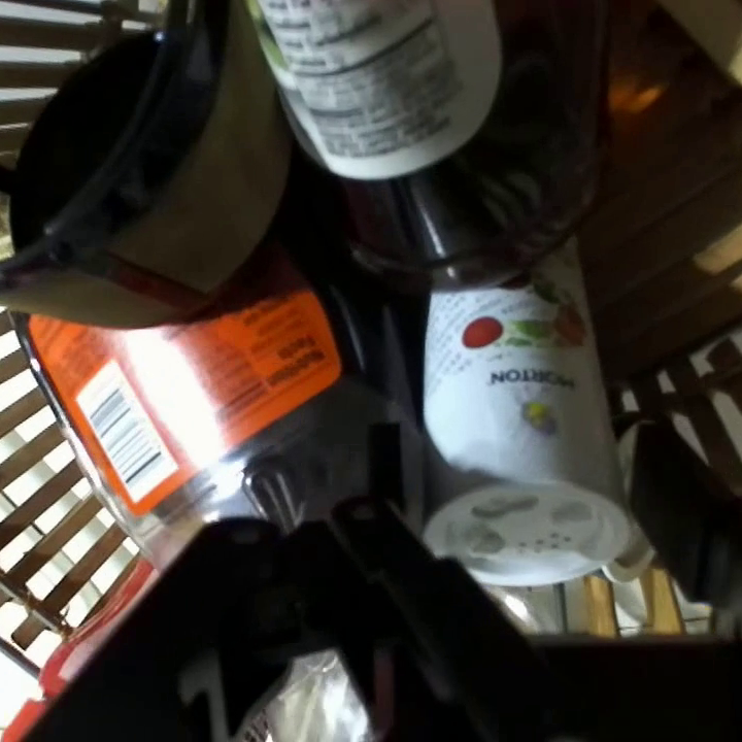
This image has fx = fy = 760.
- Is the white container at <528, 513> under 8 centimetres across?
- Yes.
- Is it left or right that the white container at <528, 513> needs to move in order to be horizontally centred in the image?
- Left.
